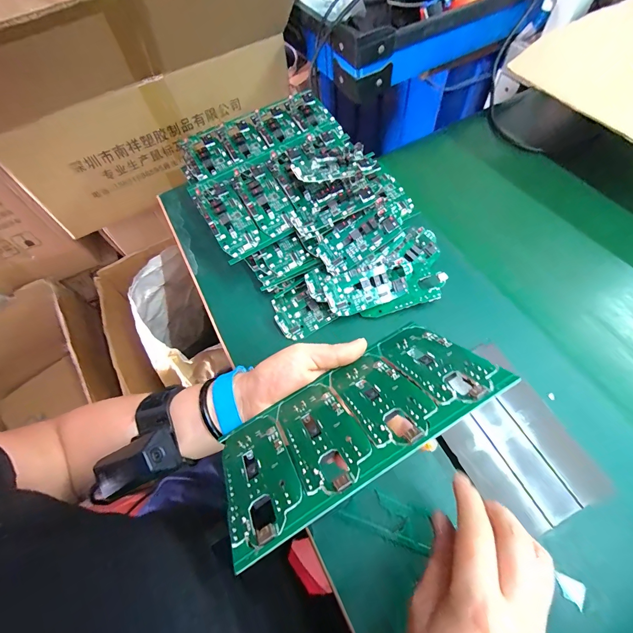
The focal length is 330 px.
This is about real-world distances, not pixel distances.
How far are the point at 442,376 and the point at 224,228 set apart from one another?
277 millimetres

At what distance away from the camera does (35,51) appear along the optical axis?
342 millimetres

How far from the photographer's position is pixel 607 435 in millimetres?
319

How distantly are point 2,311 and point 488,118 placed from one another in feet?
3.317

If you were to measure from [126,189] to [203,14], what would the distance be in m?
0.313

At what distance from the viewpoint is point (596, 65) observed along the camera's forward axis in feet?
1.390

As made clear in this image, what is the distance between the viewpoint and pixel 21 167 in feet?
1.591

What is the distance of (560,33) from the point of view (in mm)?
450

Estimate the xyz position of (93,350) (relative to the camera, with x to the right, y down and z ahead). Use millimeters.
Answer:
(-511, 79, 756)

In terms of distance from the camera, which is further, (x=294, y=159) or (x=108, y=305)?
(x=108, y=305)

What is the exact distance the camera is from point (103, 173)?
1.820ft

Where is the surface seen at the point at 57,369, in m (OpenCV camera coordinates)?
(-0.694, 0.141, 0.883)

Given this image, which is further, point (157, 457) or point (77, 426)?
point (77, 426)

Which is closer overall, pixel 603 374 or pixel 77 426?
pixel 77 426

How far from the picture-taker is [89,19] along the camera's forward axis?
34.7 centimetres

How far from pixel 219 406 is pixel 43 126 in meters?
0.480

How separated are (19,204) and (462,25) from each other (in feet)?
2.704

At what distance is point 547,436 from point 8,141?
0.738 meters

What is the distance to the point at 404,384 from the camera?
0.766 ft

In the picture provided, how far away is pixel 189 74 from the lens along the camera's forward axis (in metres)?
0.507

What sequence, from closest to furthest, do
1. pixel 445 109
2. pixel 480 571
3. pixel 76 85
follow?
pixel 480 571
pixel 76 85
pixel 445 109

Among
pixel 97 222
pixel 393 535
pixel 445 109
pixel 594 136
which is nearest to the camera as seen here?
pixel 393 535

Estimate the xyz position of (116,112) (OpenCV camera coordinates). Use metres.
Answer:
(-0.300, -0.307, 0.494)
